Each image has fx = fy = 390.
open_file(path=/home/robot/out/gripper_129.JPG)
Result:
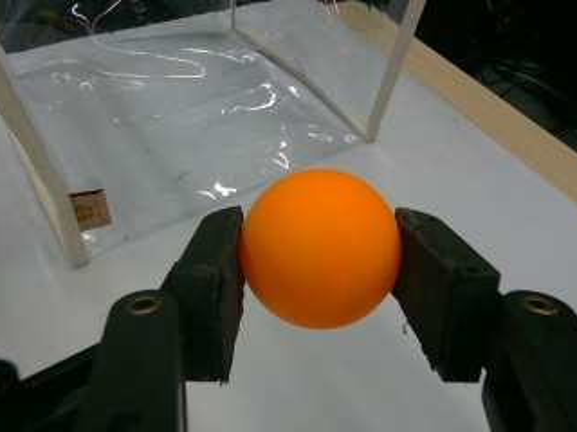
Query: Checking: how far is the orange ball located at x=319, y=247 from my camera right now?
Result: 71 mm
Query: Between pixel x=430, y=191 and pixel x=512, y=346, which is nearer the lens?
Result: Pixel x=512, y=346
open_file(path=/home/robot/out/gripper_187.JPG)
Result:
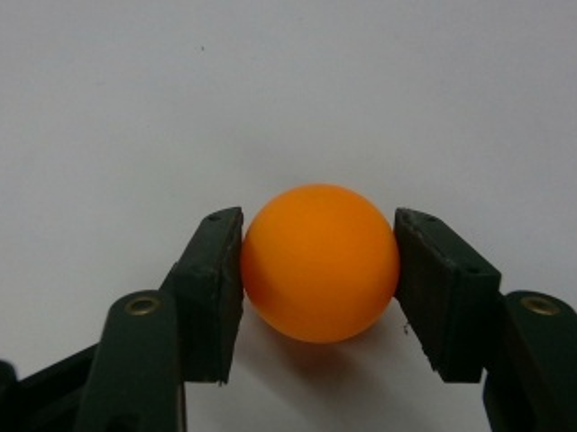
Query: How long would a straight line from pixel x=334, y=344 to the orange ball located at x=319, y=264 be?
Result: 49 mm
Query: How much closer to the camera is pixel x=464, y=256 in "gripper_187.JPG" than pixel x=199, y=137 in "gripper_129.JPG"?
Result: 242 mm
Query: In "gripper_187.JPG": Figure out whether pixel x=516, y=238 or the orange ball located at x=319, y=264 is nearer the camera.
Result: The orange ball located at x=319, y=264
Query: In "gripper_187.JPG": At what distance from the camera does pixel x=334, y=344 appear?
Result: 115 mm
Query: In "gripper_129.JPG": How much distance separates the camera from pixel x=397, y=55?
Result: 274 mm
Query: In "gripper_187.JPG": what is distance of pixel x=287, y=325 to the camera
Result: 81 mm
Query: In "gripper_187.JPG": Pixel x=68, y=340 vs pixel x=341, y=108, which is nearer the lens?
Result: Pixel x=68, y=340
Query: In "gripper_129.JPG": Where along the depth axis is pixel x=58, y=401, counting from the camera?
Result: 61 mm
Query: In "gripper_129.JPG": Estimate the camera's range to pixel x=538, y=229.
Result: 301 mm
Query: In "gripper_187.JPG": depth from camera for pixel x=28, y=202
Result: 132 mm
